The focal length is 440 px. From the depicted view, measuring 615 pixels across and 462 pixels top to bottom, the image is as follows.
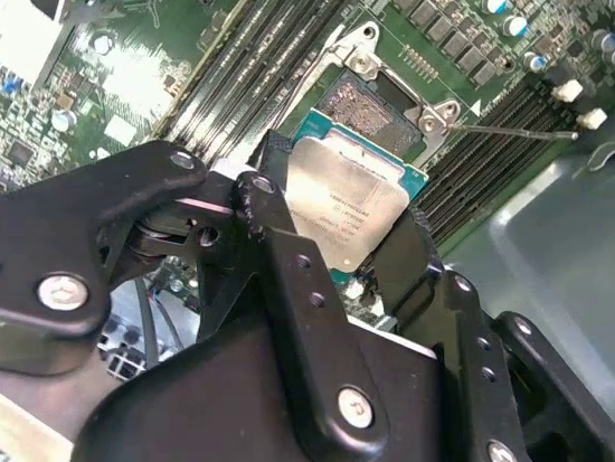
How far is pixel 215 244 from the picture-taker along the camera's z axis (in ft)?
0.353

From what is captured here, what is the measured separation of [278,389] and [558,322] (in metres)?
0.158

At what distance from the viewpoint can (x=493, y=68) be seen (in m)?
0.204

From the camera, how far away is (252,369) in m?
0.070

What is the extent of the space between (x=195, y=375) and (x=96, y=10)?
15.7 cm

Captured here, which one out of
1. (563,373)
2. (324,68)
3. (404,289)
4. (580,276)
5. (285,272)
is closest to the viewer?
(285,272)

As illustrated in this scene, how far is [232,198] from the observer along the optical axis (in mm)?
112

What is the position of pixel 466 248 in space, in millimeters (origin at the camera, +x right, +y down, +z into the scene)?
(92, 10, 255)

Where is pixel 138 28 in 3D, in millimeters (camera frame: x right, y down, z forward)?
(-79, -95, 203)

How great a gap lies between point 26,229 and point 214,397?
39 millimetres

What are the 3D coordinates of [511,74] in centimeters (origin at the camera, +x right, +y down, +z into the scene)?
(10.0, -7.7, 21.2)

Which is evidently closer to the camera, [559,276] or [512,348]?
[512,348]

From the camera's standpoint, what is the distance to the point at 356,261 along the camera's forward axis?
6.28 inches

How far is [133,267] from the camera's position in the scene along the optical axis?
3.89 inches

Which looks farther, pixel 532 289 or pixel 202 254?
pixel 532 289

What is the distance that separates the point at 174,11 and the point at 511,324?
18.9cm

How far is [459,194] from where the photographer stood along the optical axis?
0.243 meters

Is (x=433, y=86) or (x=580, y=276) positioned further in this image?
(x=433, y=86)

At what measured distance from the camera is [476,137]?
8.93 inches

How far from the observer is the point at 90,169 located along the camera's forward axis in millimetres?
87

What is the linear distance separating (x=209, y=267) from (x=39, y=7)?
0.107 meters

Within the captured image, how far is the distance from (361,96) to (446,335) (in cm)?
14.5

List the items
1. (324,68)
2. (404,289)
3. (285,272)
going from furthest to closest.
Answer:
(324,68) → (404,289) → (285,272)
